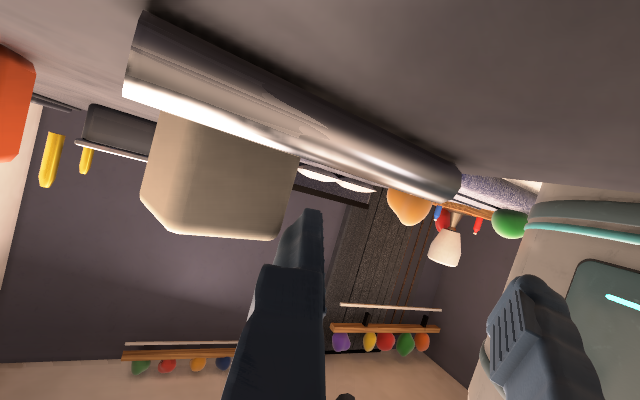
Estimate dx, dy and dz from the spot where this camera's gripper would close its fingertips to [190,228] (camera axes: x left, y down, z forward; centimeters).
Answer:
(4.4, -1.0, -4.8)

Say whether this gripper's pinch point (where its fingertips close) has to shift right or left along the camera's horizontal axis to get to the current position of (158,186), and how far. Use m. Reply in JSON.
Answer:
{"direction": "left", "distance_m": 0.059}

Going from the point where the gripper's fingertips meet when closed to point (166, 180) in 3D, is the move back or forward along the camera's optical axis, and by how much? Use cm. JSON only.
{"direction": "back", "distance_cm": 4.7}

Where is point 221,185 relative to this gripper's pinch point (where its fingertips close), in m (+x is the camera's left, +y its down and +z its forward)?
(0.034, -0.025, -0.045)

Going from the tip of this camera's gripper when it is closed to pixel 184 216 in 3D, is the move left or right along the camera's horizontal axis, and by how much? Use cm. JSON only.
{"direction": "left", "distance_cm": 4.5}

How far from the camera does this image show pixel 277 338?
66mm

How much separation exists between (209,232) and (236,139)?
36mm

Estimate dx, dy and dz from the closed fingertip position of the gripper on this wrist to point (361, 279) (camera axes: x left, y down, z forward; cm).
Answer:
(-49.8, 93.0, 328.1)

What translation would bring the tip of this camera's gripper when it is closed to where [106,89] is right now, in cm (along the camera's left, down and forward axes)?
(12.2, -8.4, 1.7)

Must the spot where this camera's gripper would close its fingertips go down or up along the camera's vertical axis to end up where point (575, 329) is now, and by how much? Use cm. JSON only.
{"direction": "down", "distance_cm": 2.8}

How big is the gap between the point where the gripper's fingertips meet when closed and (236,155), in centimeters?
6.4

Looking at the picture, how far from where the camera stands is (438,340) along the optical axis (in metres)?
4.03

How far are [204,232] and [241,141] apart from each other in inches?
1.43

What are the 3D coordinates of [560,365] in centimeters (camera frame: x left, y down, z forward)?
(-7.3, 5.0, 8.7)

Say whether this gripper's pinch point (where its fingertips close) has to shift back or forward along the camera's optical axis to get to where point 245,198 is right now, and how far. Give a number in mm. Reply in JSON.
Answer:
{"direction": "back", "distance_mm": 37}

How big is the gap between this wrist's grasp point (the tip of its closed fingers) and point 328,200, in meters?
3.00

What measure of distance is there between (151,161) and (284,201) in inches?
2.30

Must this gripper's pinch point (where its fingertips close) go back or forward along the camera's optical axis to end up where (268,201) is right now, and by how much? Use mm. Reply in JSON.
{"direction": "back", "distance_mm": 29}

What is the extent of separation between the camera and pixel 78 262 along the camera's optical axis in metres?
2.24

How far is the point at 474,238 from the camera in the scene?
3.91m
